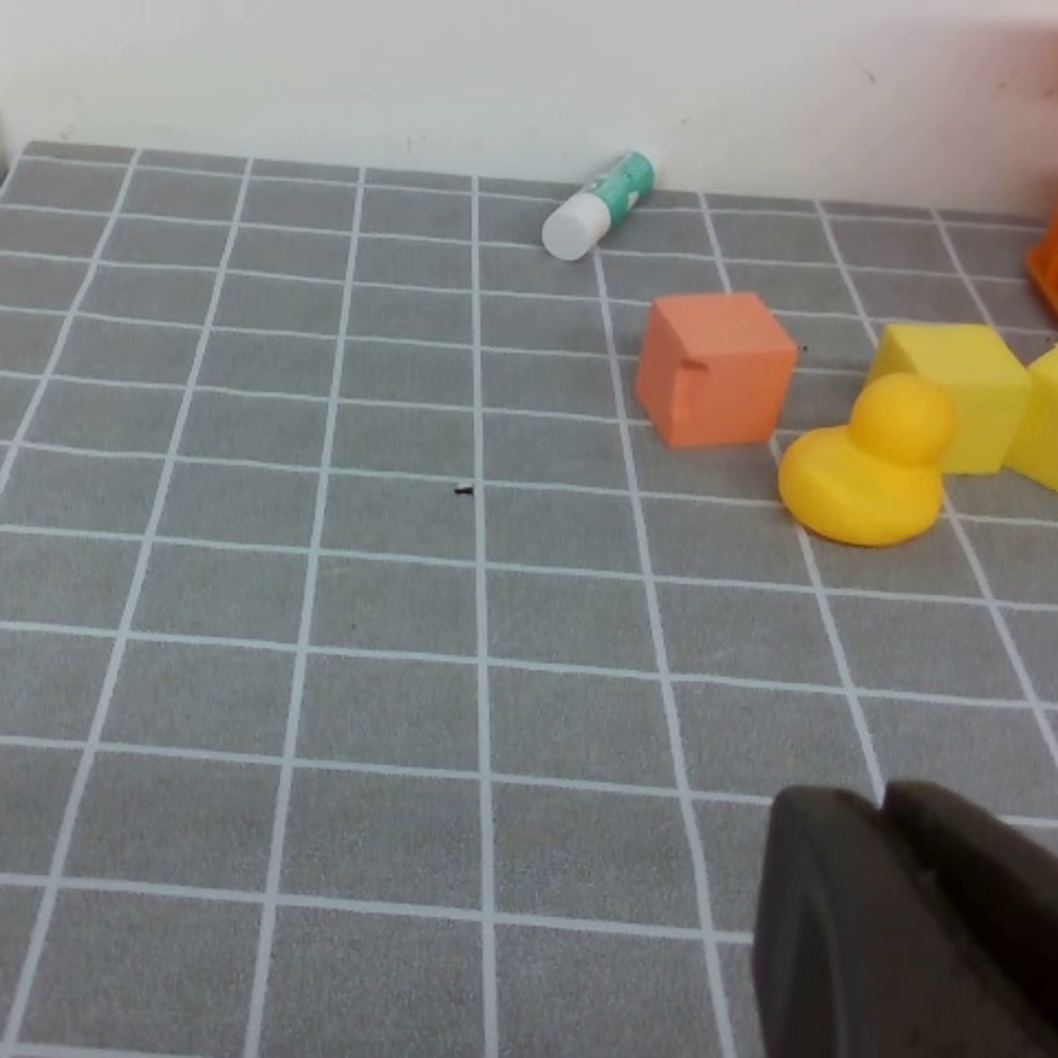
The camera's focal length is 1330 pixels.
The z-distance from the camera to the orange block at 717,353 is 421 mm.
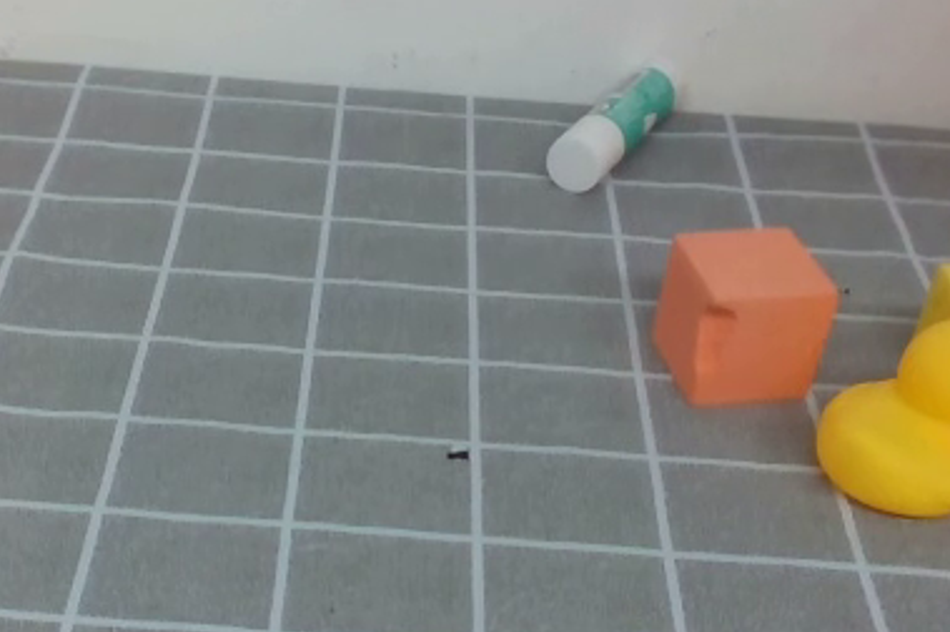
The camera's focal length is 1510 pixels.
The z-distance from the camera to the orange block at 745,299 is 420 mm.
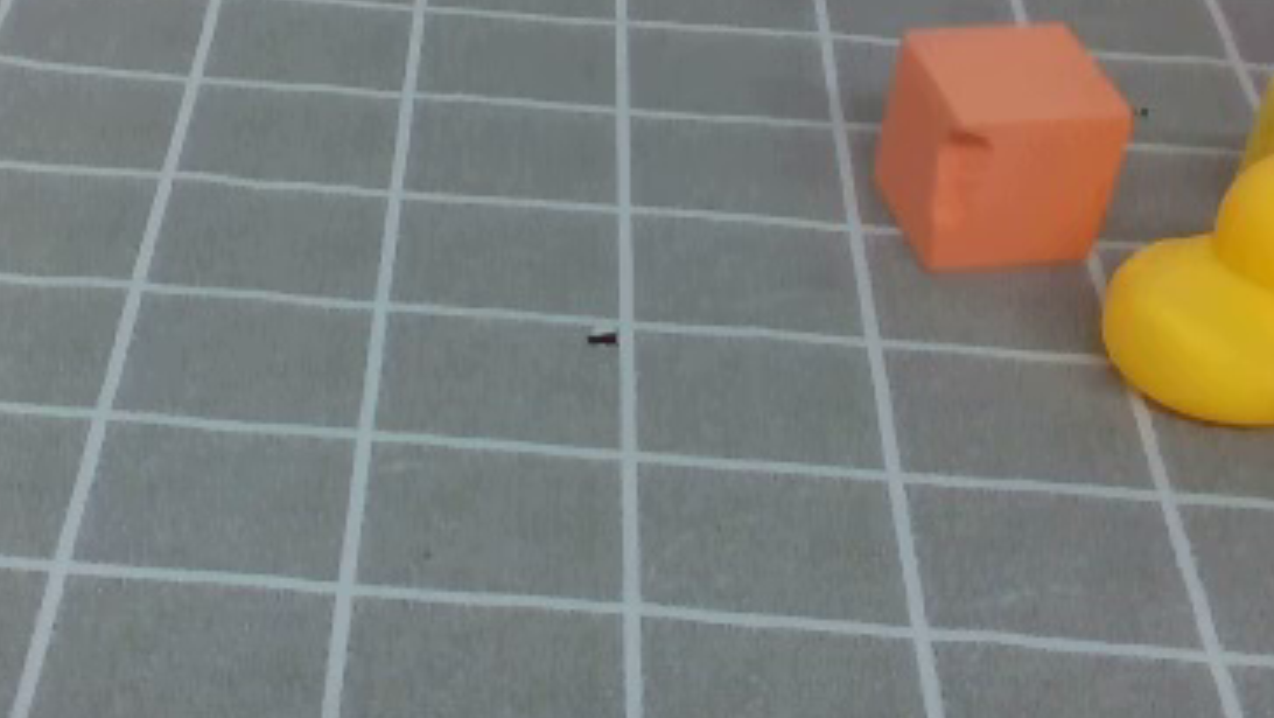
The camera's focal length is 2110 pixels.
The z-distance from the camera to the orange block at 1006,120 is 422 mm.
